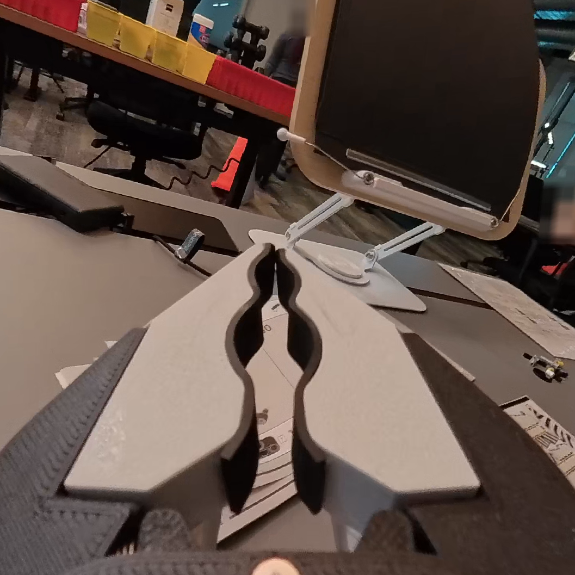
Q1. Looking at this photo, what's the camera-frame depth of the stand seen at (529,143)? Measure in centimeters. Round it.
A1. 53 centimeters

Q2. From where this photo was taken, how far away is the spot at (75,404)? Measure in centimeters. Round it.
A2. 8 centimeters

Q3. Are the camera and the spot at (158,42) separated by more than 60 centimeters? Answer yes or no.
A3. Yes

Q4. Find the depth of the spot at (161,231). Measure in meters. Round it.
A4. 0.48 meters

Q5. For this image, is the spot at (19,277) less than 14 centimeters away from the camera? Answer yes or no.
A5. No

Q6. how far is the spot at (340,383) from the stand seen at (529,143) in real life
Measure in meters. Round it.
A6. 0.56 meters

